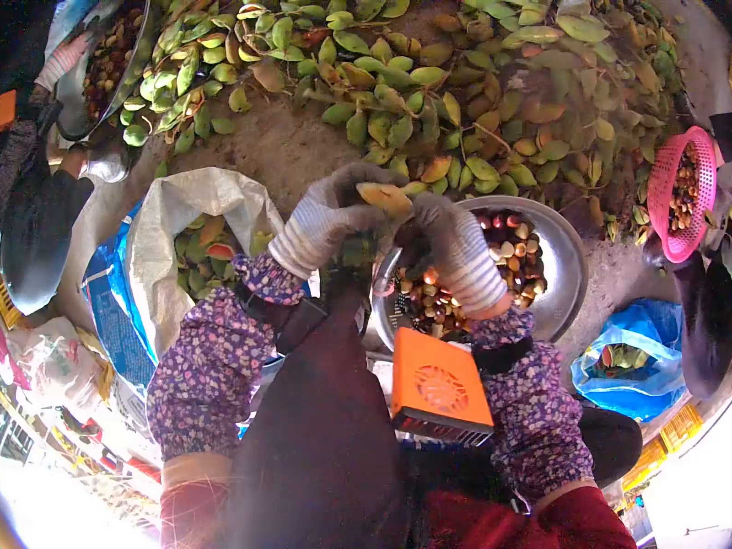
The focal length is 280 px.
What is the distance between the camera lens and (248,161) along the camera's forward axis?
41.5 cm

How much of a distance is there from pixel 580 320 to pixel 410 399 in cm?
61.2

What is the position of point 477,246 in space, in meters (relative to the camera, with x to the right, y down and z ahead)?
(0.102, -0.026, 0.245)

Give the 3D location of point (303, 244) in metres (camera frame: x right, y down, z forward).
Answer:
(-0.059, -0.028, 0.257)

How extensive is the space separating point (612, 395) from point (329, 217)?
0.83 meters

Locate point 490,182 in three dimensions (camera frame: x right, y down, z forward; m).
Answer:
(0.189, -0.143, 0.386)

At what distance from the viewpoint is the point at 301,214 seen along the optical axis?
0.26 m

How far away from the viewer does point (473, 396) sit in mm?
216

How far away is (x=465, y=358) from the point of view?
260mm

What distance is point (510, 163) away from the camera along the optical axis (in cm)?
37.6

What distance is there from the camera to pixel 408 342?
0.828ft

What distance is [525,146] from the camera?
0.35 metres

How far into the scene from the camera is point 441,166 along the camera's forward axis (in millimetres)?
388

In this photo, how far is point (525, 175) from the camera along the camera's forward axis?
0.38 metres
